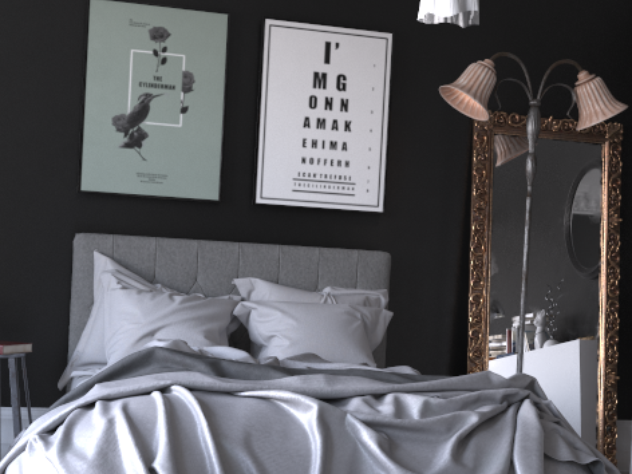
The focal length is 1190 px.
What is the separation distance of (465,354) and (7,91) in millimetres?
3029

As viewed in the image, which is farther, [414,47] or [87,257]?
[414,47]

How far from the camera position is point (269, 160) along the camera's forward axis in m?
6.86

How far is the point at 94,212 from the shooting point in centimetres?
668

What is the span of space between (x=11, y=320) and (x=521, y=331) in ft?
9.19

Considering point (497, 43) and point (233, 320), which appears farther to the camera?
point (497, 43)

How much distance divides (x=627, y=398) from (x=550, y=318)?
80cm

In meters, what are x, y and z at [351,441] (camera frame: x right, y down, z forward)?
(0.13, 0.73, 4.21)

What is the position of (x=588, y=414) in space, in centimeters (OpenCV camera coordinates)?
(167, 108, 714)

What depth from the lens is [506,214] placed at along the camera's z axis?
7.16 m

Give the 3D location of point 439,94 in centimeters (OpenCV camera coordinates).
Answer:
(75, -85, 716)

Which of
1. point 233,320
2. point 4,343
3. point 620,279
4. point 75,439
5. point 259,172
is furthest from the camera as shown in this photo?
point 620,279

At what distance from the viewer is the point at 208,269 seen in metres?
6.65

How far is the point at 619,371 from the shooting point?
7391mm

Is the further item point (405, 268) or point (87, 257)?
point (405, 268)

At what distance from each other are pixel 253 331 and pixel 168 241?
29.3 inches

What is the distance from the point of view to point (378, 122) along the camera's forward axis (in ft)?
23.0

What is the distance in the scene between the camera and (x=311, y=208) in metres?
6.90

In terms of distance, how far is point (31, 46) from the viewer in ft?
21.8

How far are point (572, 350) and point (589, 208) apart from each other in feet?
2.91

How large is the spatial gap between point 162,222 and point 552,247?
2350 millimetres

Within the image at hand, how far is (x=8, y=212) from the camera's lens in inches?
259

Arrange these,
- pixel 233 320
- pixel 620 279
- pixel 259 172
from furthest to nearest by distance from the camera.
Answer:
pixel 620 279 > pixel 259 172 > pixel 233 320
